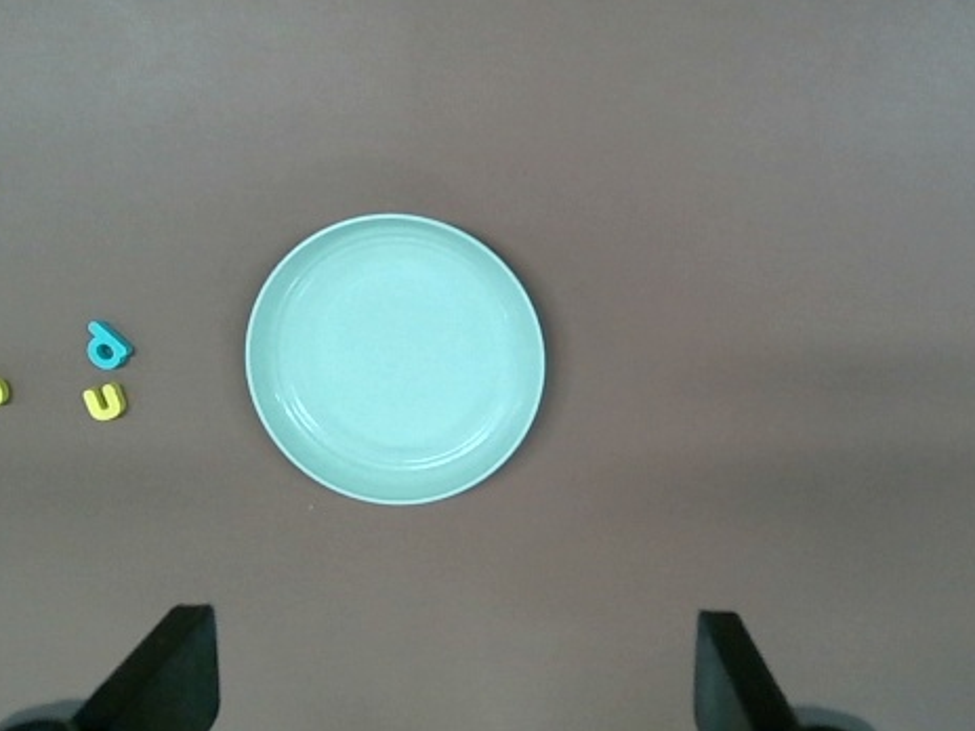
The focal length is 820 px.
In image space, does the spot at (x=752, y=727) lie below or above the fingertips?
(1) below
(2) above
1
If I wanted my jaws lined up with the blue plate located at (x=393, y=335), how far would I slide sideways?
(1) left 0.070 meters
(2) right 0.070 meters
1
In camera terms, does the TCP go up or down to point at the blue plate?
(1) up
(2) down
1
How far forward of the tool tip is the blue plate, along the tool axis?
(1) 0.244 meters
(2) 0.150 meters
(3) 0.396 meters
3
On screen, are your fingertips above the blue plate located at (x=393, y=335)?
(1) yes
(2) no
2
